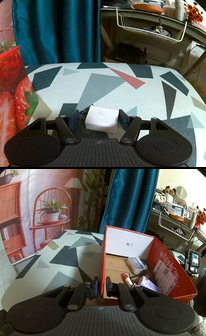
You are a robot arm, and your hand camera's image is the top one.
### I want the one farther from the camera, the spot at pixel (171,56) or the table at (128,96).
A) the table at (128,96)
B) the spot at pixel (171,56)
B

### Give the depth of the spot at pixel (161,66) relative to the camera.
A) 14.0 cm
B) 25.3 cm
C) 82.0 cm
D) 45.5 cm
C

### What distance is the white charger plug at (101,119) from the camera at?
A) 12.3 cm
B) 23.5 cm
A

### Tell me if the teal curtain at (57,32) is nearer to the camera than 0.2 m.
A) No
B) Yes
A

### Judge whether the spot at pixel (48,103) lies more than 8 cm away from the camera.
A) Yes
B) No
A

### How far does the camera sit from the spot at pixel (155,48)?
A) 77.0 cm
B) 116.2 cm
A

